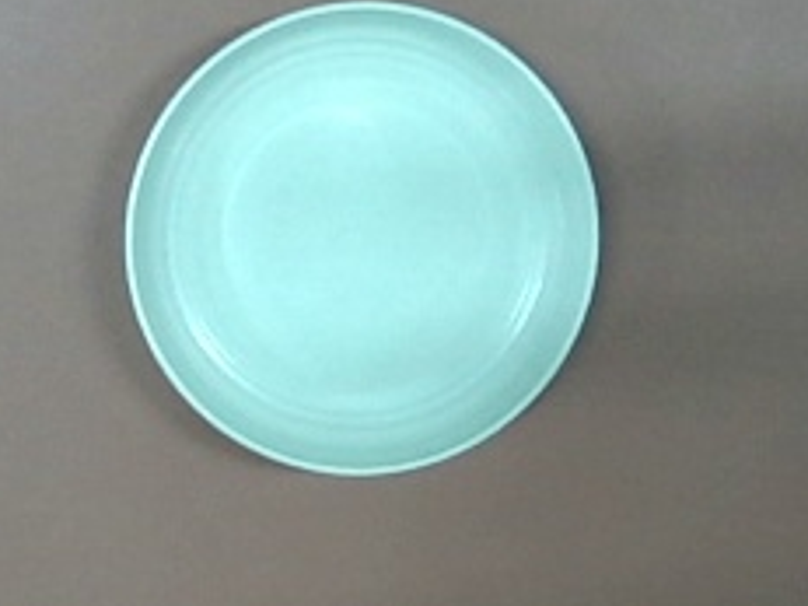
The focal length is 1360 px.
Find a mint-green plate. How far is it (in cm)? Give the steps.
Position in the image: (362, 215)
Opposite edges: (127, 239), (596, 239)
Span in the image = 596 - 127 = 469 px
Actual span ~ 18.4 cm
Distance = focal length * actual span / span in the image = 1360 * 18.4 / 469 = 53.4 cm
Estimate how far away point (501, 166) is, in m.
0.54
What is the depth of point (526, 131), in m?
0.53
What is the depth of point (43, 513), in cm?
56.5
